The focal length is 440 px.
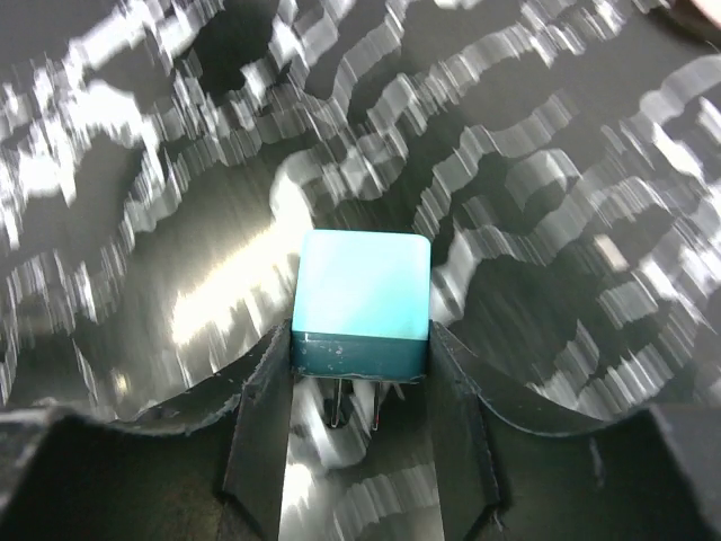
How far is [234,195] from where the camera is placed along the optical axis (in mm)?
166

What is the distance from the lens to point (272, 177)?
0.548 feet

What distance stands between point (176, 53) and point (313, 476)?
0.17m

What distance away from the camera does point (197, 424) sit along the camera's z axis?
0.221 ft

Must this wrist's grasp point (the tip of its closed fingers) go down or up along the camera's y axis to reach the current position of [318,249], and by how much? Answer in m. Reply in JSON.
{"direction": "up", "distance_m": 0.027}

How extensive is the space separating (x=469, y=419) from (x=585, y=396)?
0.345 feet

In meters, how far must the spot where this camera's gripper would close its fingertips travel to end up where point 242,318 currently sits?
0.05

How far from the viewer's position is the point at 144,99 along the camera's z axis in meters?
0.17

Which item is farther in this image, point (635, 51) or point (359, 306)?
point (635, 51)

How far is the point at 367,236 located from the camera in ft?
0.43

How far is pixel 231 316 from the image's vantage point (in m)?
0.16

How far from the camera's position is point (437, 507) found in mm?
161

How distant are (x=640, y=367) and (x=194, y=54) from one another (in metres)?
0.21

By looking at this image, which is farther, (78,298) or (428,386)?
(78,298)

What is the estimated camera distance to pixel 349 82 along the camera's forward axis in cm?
17.0

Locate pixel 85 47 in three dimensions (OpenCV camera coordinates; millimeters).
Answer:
(-108, -88, 168)

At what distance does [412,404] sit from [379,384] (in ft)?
0.05

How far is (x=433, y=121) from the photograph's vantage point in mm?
170

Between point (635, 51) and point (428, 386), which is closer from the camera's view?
point (428, 386)

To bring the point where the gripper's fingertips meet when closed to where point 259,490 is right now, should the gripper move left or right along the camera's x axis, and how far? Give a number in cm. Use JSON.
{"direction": "left", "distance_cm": 2.0}

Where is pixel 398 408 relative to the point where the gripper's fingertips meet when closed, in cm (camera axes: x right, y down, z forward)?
(1.4, 3.0, 1.3)

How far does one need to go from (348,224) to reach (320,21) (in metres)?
0.08

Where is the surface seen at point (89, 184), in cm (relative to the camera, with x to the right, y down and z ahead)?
(-10.4, -3.4, 16.5)

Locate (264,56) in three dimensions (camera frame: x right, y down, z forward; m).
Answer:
(-0.039, -0.085, 0.170)

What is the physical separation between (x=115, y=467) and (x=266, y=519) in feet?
0.21
